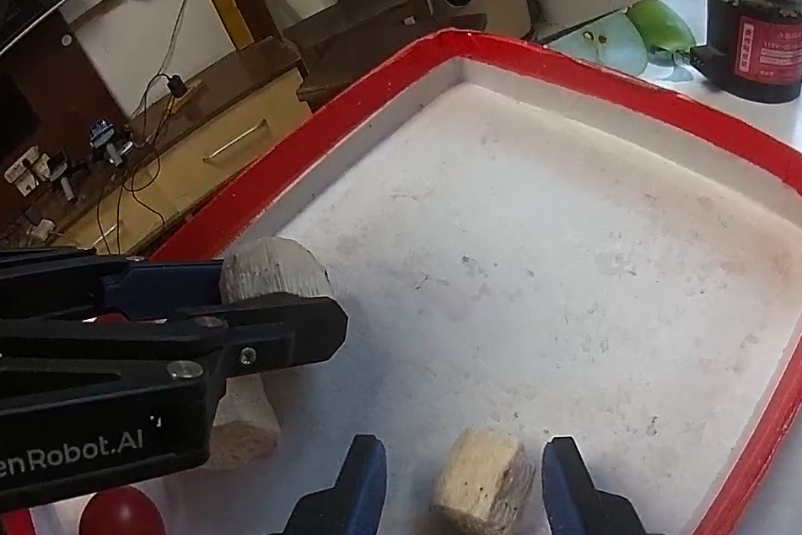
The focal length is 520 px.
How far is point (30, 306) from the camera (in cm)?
11.4
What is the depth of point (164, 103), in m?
1.546
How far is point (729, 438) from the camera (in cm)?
13.4
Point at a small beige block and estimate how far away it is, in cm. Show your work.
Location: (486, 480)
Edge pixels: (444, 465), (526, 498)
Size in pixels = √((526 − 444)² + (498 − 465)²) = 88 px
Actual size ≈ 2.2 cm
Depth = focal length × actual size ÷ size in pixels = 520 × 2.2 ÷ 88 = 13.0 cm
